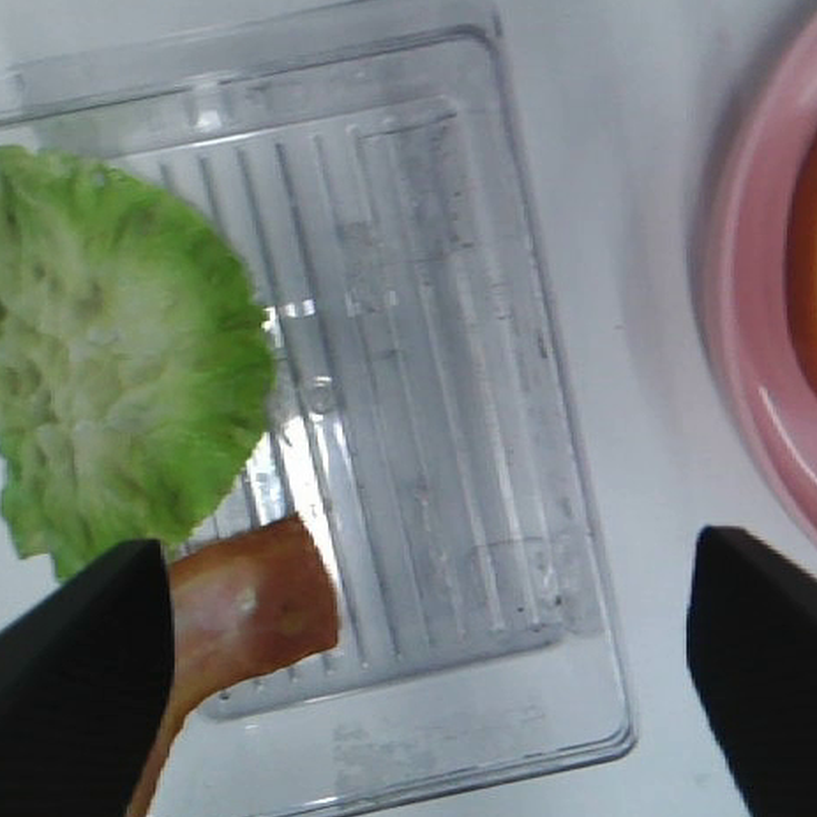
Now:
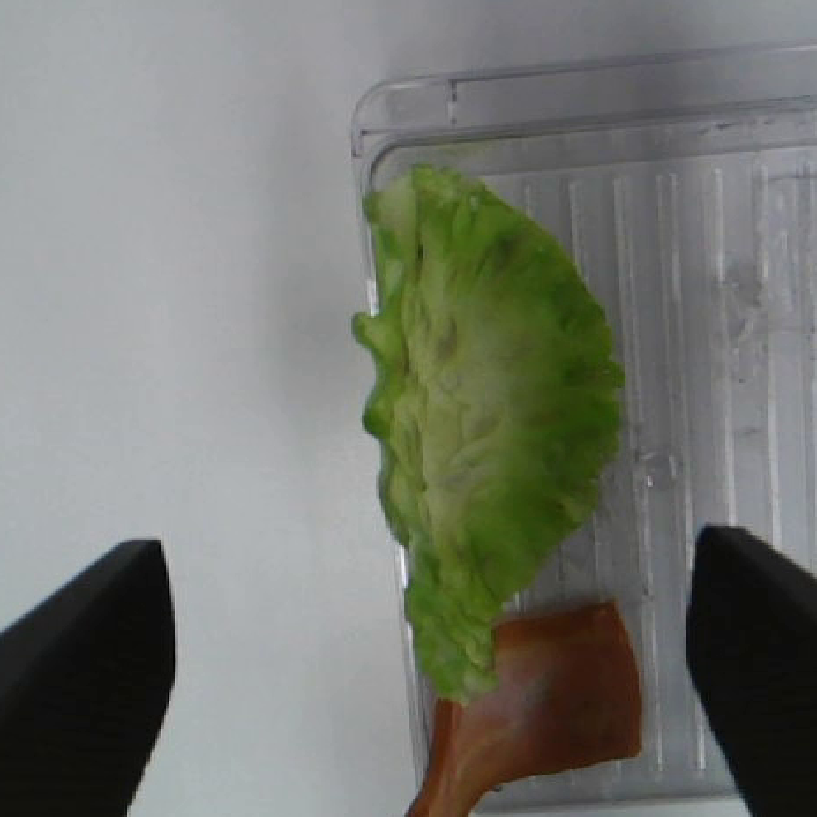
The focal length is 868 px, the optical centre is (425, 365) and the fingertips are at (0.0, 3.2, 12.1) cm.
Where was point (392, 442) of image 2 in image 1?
out of view
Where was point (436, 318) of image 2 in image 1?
[72, 281]
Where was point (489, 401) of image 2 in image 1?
[150, 351]
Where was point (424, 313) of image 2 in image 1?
[44, 274]
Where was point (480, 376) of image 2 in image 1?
[137, 330]
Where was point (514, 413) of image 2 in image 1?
[177, 360]
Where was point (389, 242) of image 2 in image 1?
out of view
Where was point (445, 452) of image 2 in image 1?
[101, 397]
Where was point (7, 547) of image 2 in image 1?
out of view
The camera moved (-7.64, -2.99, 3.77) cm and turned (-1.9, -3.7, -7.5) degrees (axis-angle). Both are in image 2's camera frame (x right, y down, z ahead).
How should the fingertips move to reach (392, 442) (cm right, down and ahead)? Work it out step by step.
Match in image 1: out of view, so can't triangulate
Depth by eye: about 15.2 cm
Right of the camera = (x - centre x) * depth / focal length = (392 - 425) * 15.2 / 868 = -0.6 cm
Down from the camera = (y - centre y) * depth / focal length = (442 - 365) * 15.2 / 868 = 1.3 cm
From the fingertips = (right, down, depth) - fingertips = (-0.6, 1.3, 15.2) - (0.0, 3.2, 12.1) = (-0.6, -1.9, 3.1) cm
Between the fingers? no
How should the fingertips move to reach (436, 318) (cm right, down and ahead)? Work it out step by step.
Match in image 1: (72, 281)
Lens distortion: small
Corrected for the turn = (72, 281) rotated by (1.9, 3.7, 7.5) degrees = (150, 213)
Disparity in x = 150 - 436 = -286 px
Pixels from centre = 150 - 425 = -275 px
Depth = (focal length * move right - pixels from centre * move ahead) / disparity = (868 * (-7.64) - (-275) * 3.77) / (-286) = (-6631.52 - (-1036.75)) / (-286) = -5594.77 / (-286) = 19.6 cm
Right of the camera = (x - centre x) * depth / focal length = (436 - 425) * 19.6 / 868 = 0.2 cm
Down from the camera = (y - centre y) * depth / focal length = (318 - 365) * 19.6 / 868 = -1.1 cm
From the fingertips = (right, down, depth) - fingertips = (0.2, -1.1, 19.6) - (0.0, 3.2, 12.1) = (0.2, -4.3, 7.5) cm
Between the fingers? no
